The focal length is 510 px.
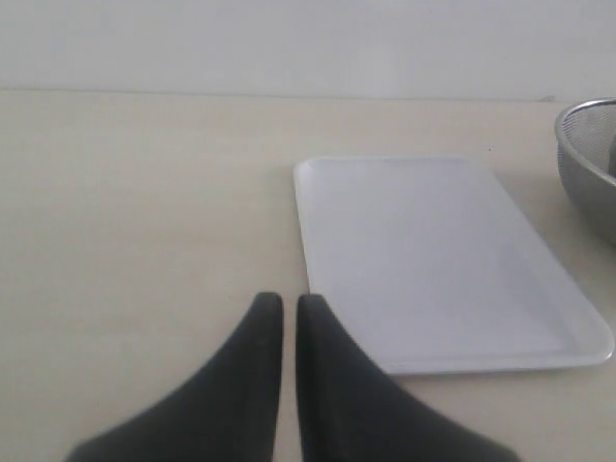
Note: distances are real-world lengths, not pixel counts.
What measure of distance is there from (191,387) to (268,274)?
0.307 metres

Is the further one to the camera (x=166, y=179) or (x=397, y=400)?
(x=166, y=179)

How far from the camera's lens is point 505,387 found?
0.315 metres

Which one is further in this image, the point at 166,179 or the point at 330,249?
the point at 166,179

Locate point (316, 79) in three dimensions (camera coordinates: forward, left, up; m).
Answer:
(0.642, -0.011, 0.193)

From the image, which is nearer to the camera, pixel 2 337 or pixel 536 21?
pixel 2 337

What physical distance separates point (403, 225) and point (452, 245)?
0.043 meters

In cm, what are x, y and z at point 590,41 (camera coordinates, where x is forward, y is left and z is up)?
(63.3, -34.8, 23.3)

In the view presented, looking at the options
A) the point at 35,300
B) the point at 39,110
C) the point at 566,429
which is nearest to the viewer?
the point at 566,429

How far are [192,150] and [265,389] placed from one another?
0.478 meters

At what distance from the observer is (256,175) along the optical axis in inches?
19.47

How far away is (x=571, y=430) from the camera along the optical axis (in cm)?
29.5

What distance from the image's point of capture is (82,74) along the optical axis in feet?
2.027

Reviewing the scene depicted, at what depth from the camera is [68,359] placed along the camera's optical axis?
0.312 meters

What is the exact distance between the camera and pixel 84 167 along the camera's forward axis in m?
0.486

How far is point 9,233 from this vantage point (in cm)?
40.2

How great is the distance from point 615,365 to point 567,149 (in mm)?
152

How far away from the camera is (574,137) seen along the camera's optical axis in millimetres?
440

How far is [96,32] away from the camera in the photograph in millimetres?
586

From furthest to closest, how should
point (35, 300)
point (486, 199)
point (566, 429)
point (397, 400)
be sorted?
point (486, 199), point (35, 300), point (566, 429), point (397, 400)

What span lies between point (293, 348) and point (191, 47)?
573mm

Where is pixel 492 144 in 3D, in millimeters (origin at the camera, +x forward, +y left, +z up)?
(573, -206, 97)

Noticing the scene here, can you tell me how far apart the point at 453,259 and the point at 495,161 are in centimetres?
18.6
